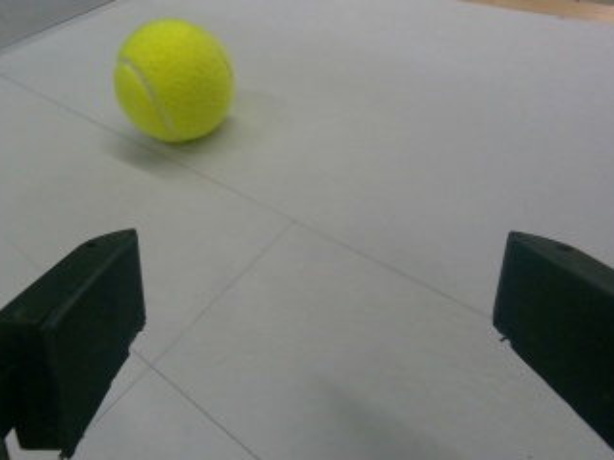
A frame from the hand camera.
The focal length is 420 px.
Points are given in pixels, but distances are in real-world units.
Euclidean distance the spot at pixel <497, 119> to the spot at pixel <302, 432> = 21.2 cm.
depth reading for the spot at pixel <64, 418> = 6.2 cm.
the spot at pixel <497, 119> depth from viewpoint = 25.7 cm.
the spot at pixel <474, 236> depth estimate = 19.6 cm.
proximity winner the spot at pixel <277, 207> vs the spot at pixel <302, 432> = The spot at pixel <302, 432>.
